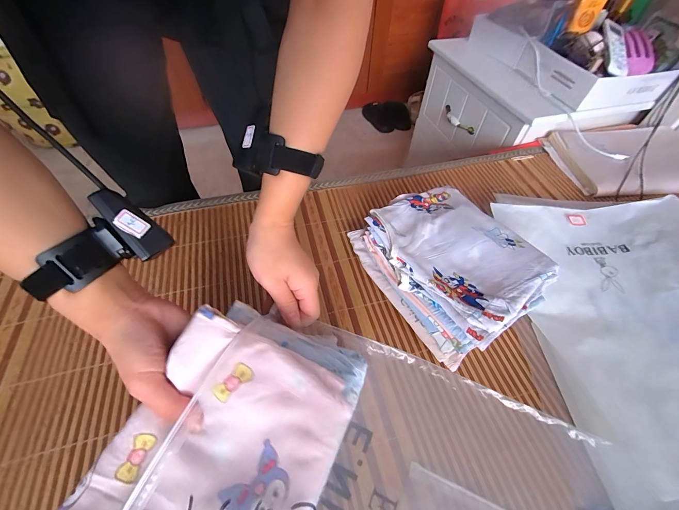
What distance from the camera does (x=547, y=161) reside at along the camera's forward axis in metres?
0.609

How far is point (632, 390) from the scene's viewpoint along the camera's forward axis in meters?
0.328

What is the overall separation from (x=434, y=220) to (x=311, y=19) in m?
0.265

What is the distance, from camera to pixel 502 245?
0.378 m

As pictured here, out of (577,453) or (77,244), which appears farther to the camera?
(577,453)

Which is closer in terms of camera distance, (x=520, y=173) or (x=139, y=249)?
(x=139, y=249)

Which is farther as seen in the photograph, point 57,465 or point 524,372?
point 524,372

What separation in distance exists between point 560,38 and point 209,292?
853 millimetres

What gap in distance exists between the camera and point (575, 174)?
0.584 meters

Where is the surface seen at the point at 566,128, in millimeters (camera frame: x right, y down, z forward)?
(477, -265, 629)

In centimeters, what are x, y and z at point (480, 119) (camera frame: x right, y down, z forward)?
(35.3, -33.9, 74.9)

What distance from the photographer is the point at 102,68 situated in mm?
363

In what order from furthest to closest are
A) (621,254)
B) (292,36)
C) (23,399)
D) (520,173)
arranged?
(520,173) → (621,254) → (23,399) → (292,36)

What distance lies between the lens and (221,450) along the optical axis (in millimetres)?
228

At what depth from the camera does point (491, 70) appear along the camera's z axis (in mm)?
772

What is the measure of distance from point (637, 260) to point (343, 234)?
0.432 meters

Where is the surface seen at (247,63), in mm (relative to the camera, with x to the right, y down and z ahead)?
(-118, -245, 384)

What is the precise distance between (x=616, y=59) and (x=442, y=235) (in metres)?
0.560

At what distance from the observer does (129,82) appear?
39.7 centimetres

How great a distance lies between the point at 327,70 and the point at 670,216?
558 mm

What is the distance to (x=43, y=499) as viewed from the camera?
27.1cm

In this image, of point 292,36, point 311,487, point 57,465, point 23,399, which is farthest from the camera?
point 23,399

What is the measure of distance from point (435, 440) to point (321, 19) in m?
0.400
